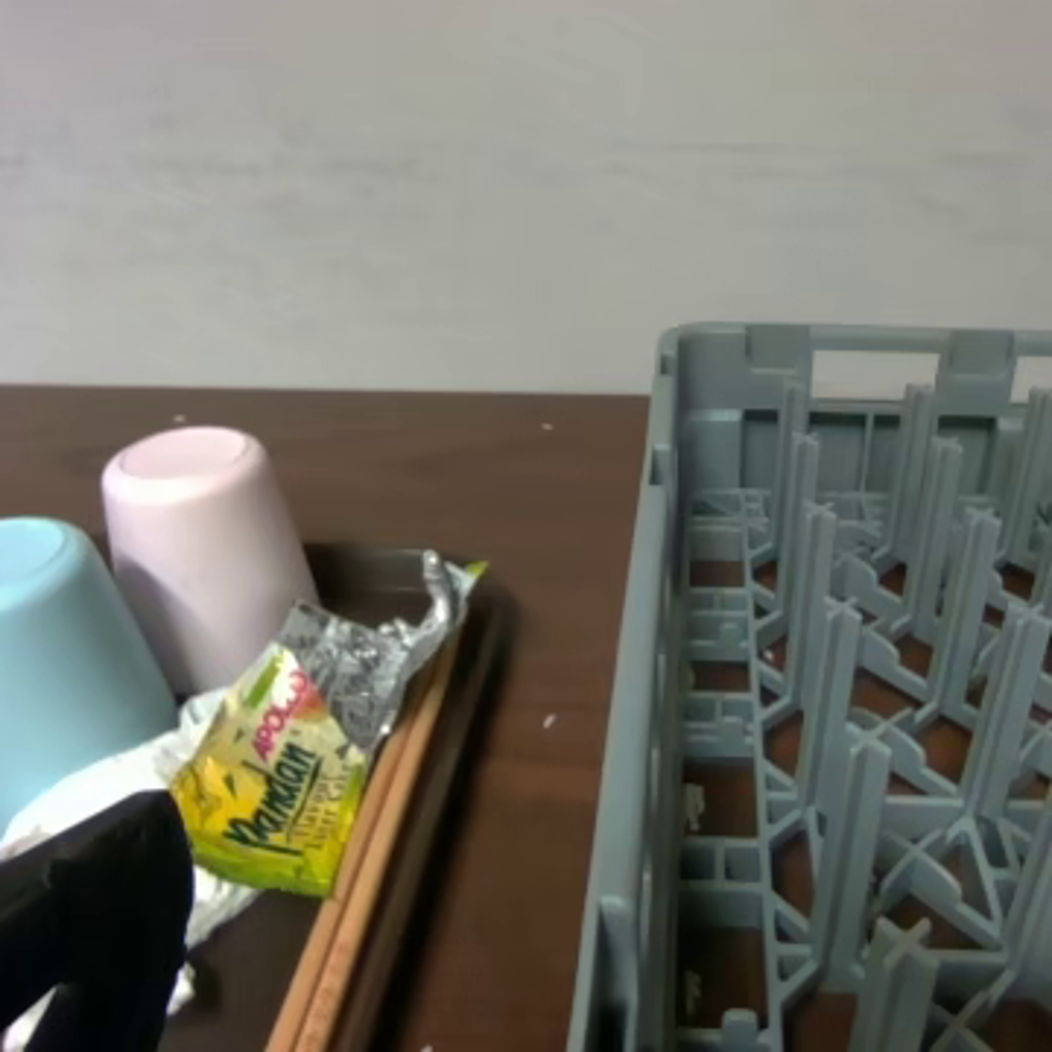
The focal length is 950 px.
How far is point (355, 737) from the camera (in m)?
0.32
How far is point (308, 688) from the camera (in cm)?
31.8
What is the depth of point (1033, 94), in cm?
52.2
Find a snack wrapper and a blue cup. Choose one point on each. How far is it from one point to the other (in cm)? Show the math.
Snack wrapper: at (273, 778), depth ≈ 29.9 cm
Blue cup: at (30, 685), depth ≈ 28.1 cm
Difference across the image ≈ 7.3 cm
Depth difference = 29.9 - 28.1 = 1.8 cm
Straight-line distance = √(difference across the image² + depth difference²) = √(7.3² + 1.8²) = 7.5 cm
